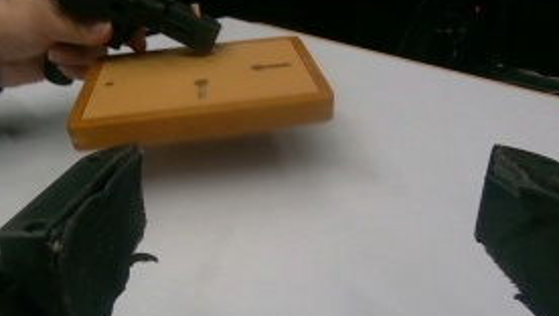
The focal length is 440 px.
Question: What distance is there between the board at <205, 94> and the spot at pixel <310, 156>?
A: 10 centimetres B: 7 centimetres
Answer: A

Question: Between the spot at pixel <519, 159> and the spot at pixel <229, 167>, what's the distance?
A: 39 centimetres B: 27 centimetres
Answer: B

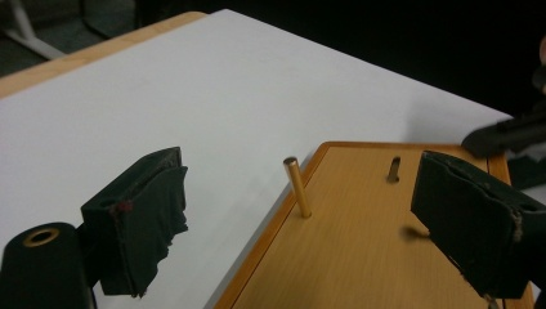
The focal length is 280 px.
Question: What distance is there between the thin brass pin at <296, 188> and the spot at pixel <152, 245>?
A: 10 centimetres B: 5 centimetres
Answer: A

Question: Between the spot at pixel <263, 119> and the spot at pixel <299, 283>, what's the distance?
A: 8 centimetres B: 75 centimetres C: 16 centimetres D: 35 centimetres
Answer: C

